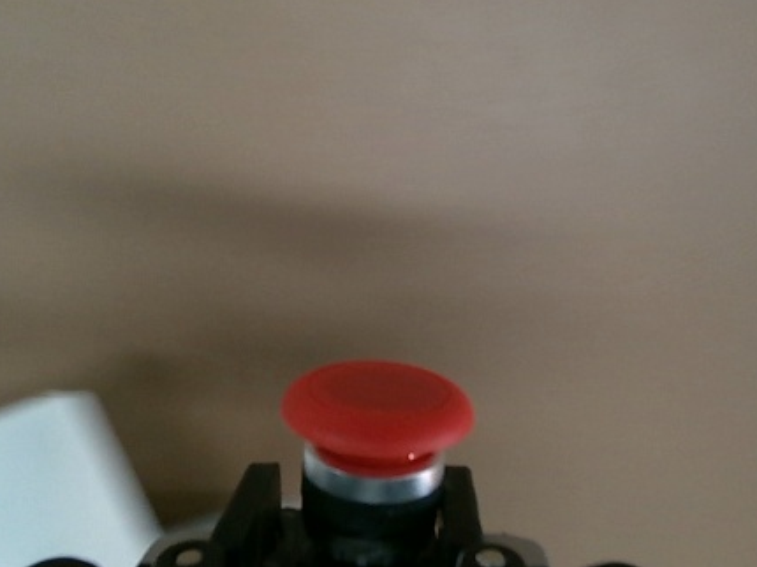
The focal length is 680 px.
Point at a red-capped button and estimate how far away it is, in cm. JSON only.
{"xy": [377, 416], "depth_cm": 13.6}
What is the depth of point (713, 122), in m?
0.410
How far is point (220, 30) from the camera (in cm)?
40.4
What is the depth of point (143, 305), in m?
0.437
